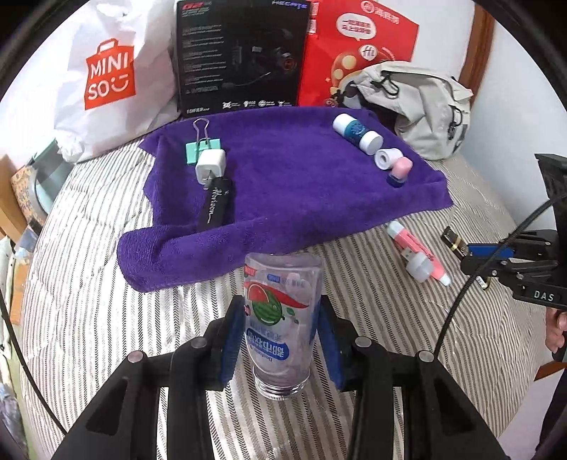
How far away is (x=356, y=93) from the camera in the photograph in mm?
317

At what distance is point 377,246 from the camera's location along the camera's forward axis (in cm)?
19.4

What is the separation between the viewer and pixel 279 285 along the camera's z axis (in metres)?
0.10

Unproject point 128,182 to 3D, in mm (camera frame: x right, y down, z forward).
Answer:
(-194, -80, 220)

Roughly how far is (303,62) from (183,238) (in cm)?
35.5

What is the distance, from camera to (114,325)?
0.13 metres

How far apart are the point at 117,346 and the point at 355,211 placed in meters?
0.23

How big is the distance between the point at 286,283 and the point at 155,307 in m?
0.11

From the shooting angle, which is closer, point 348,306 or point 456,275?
point 348,306

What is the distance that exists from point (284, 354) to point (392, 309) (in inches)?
4.40

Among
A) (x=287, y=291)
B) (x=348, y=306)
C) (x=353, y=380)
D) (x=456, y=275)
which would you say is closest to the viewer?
(x=353, y=380)

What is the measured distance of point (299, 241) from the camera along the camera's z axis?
0.17m

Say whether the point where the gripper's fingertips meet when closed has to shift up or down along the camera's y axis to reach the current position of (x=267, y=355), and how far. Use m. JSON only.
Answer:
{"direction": "down", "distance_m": 0.019}

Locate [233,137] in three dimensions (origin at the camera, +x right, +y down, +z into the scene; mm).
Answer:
(-63, -147, 266)

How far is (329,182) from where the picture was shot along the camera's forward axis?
23.3 centimetres

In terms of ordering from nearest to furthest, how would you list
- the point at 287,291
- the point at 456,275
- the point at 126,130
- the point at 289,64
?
the point at 287,291 < the point at 456,275 < the point at 126,130 < the point at 289,64

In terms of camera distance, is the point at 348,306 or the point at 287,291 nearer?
the point at 287,291

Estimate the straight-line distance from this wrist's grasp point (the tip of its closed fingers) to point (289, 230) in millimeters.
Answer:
56

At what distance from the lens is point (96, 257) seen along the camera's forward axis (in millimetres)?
160

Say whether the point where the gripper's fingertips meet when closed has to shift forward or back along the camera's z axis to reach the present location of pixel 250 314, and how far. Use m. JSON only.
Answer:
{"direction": "back", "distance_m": 0.030}

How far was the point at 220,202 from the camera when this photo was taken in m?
0.18

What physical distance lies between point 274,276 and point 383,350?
2.25 inches

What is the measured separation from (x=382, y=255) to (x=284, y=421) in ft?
0.53

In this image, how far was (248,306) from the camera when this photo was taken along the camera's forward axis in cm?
10.2

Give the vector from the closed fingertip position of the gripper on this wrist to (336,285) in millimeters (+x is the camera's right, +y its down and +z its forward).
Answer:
(45, -3, 38)

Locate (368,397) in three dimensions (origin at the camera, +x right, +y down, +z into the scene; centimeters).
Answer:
(2.7, 4.6, 5.0)

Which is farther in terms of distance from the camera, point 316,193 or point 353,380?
point 316,193
